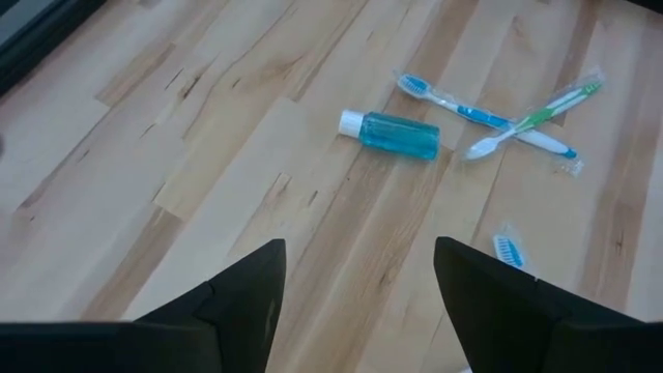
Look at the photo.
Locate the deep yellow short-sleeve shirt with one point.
no deep yellow short-sleeve shirt in this image
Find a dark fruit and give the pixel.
no dark fruit in view
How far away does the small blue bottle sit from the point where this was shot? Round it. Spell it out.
thirty centimetres
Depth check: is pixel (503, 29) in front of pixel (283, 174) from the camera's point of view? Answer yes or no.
no
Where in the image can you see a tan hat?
no tan hat in view
